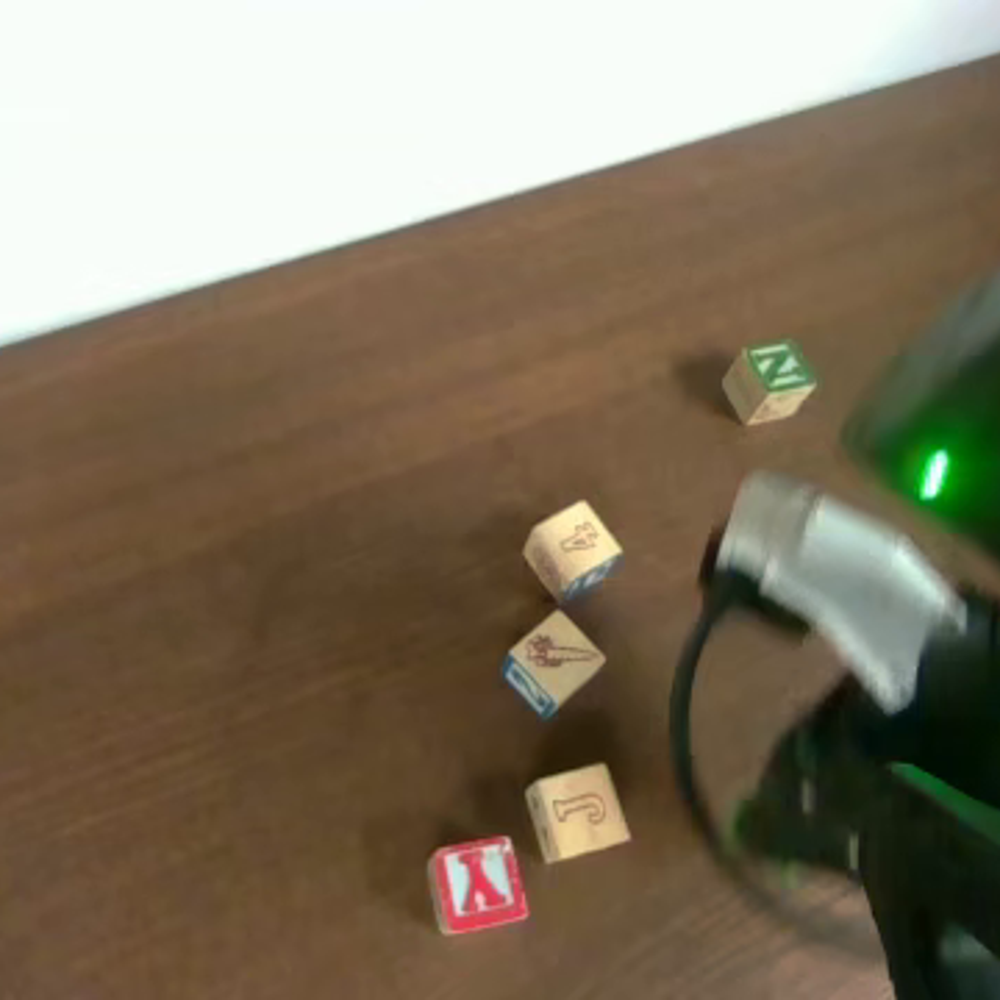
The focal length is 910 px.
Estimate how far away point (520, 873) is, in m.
0.371
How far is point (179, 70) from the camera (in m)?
0.390
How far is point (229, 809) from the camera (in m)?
0.374
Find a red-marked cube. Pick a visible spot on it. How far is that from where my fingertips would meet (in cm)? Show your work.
Where the fingertips would meet: at (418, 821), depth ≈ 9.5 cm
Red-marked cube: at (476, 887), depth ≈ 33.8 cm
Ahead = object depth - fingertip depth = 33.8 - 9.5 = 24.3 cm
Right of the fingertips ≈ 1.9 cm
Down from the fingertips ≈ 11.1 cm
Total distance = √(ahead² + right² + down²) = √(24.3² + 1.9² + 11.1²) = 26.8 cm
